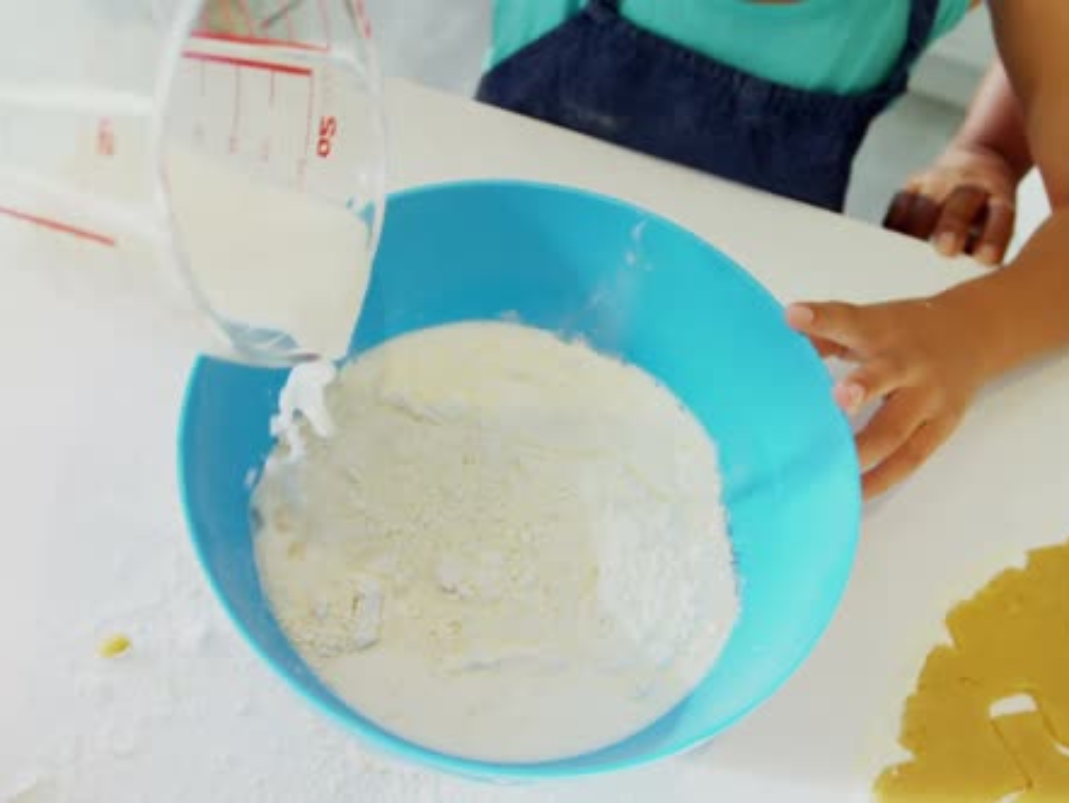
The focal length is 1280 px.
Tell me how far into the scene the blue mixing bowl at column 630, row 322 sits, measured from the camera. Give it in inches. A rough figure will do.
Answer:
It's about 21 inches away.
Tell me how far into the scene the surface at column 458, row 501 sits, measured from the camera. Give it in inches. A rough figure will do.
Answer:
It's about 19 inches away.
Tell me how far into the scene the surface at column 76, row 634 sits, measured from the camera. Give it in inches. A rough figure will do.
Answer:
It's about 18 inches away.
